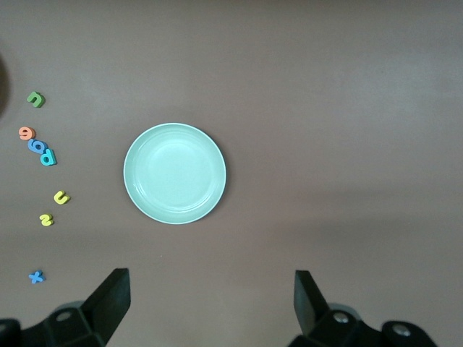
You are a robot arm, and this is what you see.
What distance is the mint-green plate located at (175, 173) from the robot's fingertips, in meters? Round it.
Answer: 0.42 m
